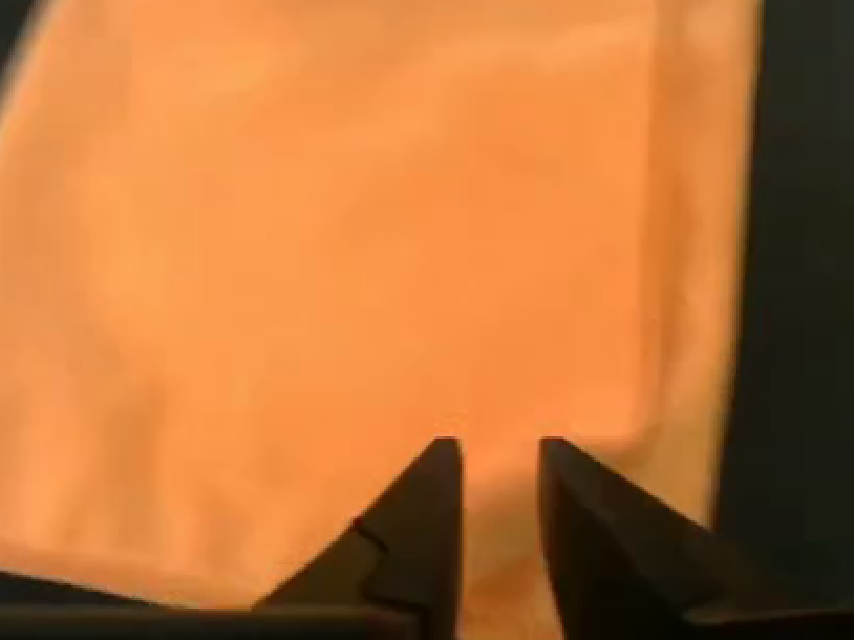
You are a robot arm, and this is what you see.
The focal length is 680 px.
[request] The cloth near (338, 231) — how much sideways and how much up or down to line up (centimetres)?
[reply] left 3.6 and up 2.6
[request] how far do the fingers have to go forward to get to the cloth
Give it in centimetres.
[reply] 7.6
